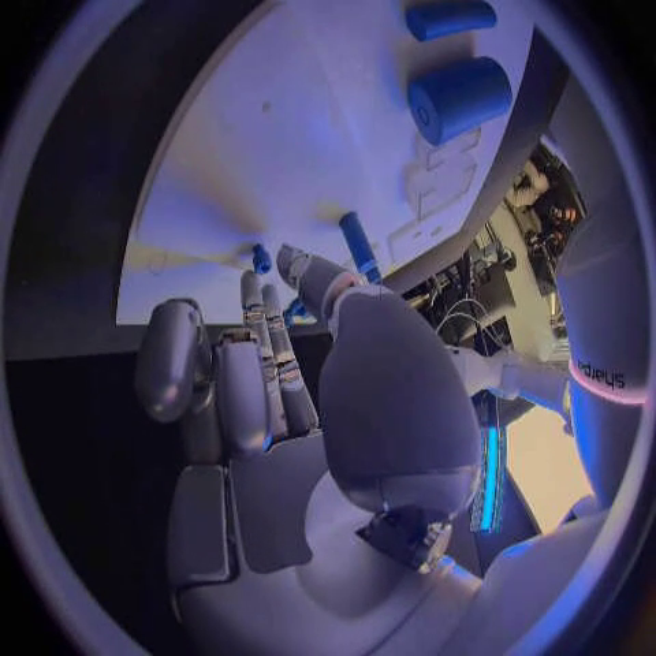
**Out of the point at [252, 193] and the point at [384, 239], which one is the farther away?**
The point at [384, 239].

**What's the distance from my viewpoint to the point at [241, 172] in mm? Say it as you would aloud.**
Seventy-nine millimetres.

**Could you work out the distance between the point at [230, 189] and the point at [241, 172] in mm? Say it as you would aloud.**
Ten millimetres.

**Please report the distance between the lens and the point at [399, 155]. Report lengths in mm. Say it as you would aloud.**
One hundred six millimetres.

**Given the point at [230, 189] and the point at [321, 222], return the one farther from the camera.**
The point at [321, 222].

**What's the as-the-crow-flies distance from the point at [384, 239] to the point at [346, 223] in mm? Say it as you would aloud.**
One hundred five millimetres.

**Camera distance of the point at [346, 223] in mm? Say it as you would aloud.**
One hundred thirty-five millimetres.

